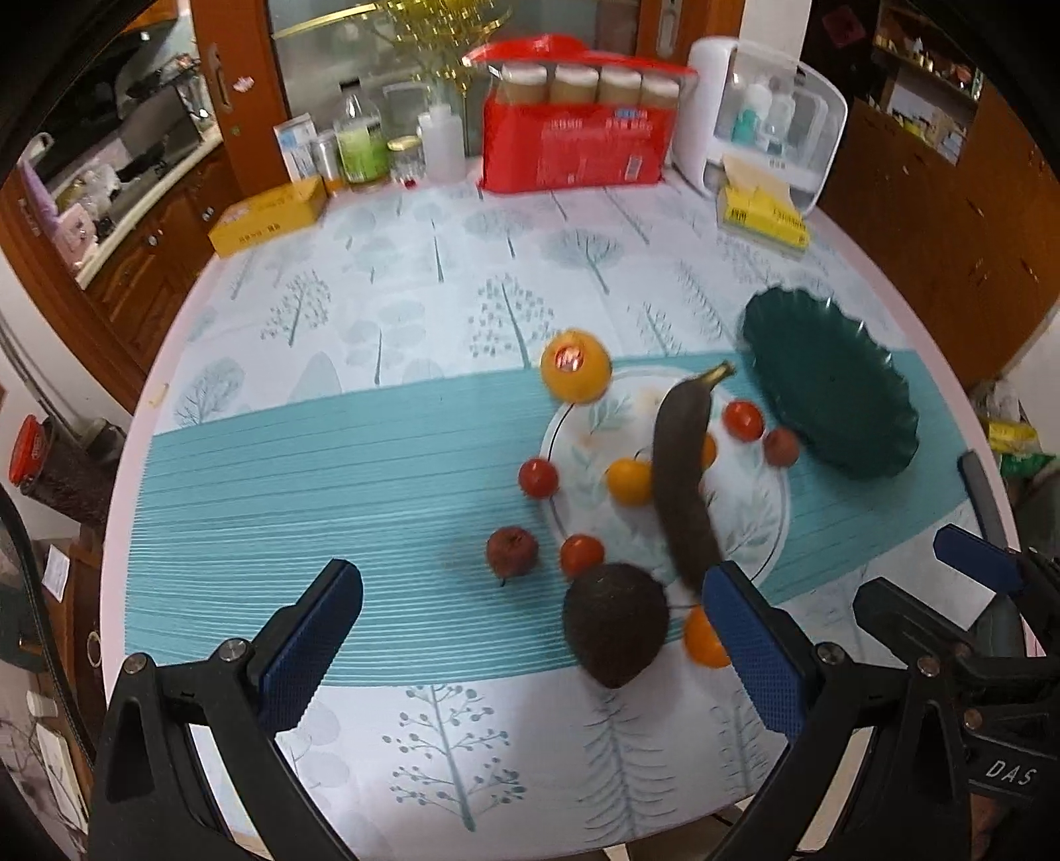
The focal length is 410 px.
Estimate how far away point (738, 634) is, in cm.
8.5
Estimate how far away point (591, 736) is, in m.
0.20
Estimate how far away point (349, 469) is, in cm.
28.7
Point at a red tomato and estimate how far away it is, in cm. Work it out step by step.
Location: (538, 479)
Endpoints: (538, 457), (538, 498)
Size in pixels = 498 - 457 = 41 px
Physical size ≈ 2.6 cm
Distance from the camera = focal length * physical size / size in pixels = 410 * 2.6 / 41 = 26.0 cm
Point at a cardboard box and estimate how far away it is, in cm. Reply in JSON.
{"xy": [281, 210], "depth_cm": 43.4}
